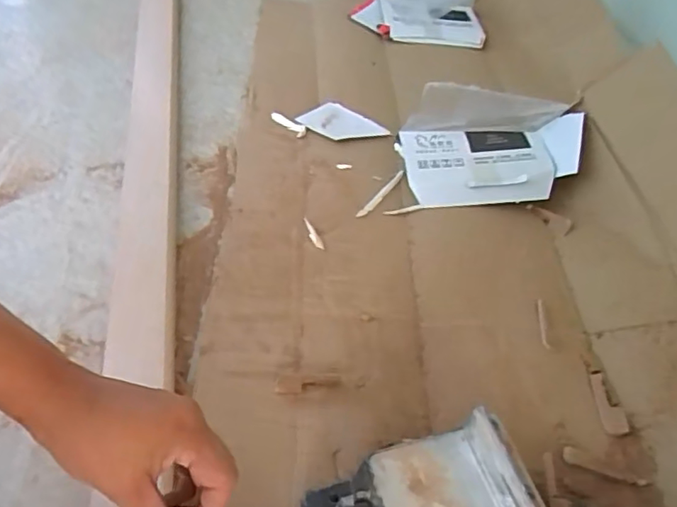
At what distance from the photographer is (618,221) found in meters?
0.733

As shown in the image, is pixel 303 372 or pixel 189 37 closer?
pixel 303 372

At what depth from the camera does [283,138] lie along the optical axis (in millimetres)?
854

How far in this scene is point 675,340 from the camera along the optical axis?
620mm

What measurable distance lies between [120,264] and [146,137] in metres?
0.239

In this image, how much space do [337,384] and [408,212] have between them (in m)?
0.278

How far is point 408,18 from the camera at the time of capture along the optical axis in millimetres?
1081

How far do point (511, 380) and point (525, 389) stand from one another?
0.017m

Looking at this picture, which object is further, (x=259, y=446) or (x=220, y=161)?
(x=220, y=161)

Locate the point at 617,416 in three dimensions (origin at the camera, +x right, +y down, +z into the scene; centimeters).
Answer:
(29.1, 17.0, 59.1)

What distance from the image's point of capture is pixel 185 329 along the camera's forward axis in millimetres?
622

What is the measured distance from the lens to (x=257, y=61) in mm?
1186

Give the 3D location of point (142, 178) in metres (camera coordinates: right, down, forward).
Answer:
(-0.269, -0.102, 0.774)

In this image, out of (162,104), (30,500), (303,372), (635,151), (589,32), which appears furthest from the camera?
(589,32)

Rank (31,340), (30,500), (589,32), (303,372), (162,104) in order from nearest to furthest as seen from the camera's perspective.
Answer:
(31,340) < (30,500) < (303,372) < (162,104) < (589,32)

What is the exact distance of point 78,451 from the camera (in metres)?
0.334

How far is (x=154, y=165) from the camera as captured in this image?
79.5 centimetres

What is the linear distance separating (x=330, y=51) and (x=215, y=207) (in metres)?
0.524

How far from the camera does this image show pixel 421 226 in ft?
2.475

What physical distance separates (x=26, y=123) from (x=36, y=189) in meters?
0.144

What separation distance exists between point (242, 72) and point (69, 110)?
28.9cm

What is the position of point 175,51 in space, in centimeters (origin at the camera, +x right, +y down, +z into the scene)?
(-28.9, -35.9, 100.3)

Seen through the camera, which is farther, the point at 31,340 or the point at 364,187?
the point at 364,187
